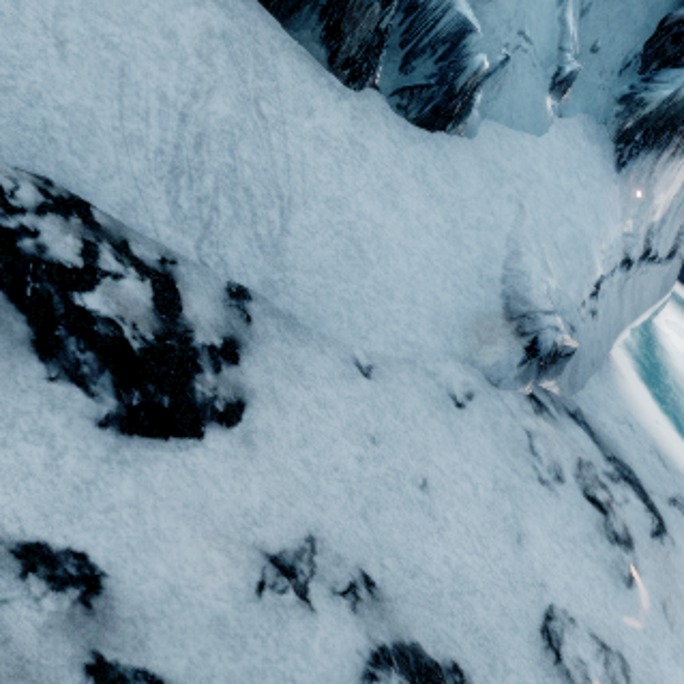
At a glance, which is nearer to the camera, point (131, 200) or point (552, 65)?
point (131, 200)

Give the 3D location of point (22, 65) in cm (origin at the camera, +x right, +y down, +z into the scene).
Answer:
(-212, -179, 498)

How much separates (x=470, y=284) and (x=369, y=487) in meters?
3.34

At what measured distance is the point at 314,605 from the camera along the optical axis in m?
4.26

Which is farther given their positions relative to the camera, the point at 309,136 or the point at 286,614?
the point at 309,136

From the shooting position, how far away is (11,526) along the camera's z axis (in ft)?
11.4

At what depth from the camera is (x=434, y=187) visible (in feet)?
26.3

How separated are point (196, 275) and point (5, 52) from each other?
72.1 inches

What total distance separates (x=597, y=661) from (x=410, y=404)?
114 inches

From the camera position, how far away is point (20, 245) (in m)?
4.35

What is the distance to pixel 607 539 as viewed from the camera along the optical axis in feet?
23.4

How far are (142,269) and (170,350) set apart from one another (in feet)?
2.16

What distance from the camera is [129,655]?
3.34 metres

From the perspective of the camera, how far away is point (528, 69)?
9.72m

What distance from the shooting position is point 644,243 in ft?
41.8

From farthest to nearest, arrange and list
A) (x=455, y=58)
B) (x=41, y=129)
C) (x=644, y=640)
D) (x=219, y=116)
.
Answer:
(x=455, y=58) > (x=644, y=640) > (x=219, y=116) > (x=41, y=129)

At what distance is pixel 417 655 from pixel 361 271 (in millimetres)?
3596

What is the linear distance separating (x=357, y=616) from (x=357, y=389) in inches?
84.8

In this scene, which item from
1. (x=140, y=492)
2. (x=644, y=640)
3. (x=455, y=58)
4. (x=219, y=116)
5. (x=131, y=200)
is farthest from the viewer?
(x=455, y=58)

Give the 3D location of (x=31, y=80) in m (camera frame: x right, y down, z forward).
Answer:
(-2.08, -1.71, 4.99)

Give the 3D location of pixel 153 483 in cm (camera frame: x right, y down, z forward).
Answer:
(-114, 88, 414)

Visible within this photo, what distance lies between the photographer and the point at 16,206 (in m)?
4.46

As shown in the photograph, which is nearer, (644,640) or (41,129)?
(41,129)
